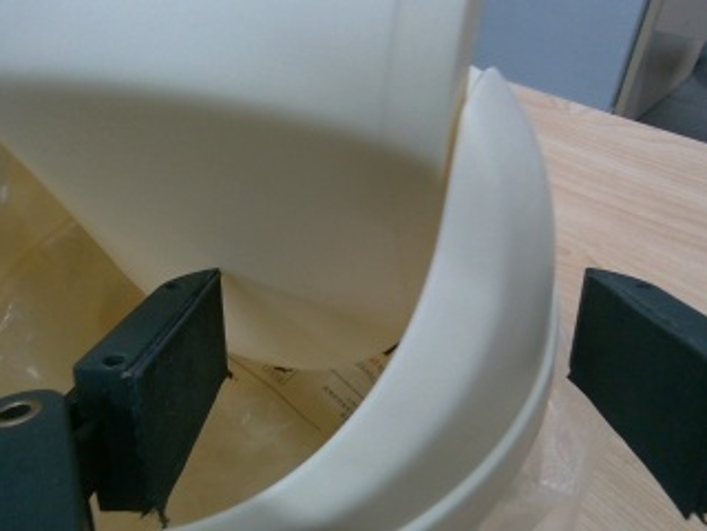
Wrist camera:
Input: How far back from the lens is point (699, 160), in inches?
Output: Approximately 14.0in.
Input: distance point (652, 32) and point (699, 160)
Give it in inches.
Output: Approximately 45.4in.
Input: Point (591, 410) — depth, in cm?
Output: Approximately 22.3cm.
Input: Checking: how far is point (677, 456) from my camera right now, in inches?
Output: Approximately 2.8in.
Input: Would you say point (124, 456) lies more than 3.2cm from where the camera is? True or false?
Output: True.
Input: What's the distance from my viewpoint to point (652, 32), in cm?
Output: Approximately 123.8cm.
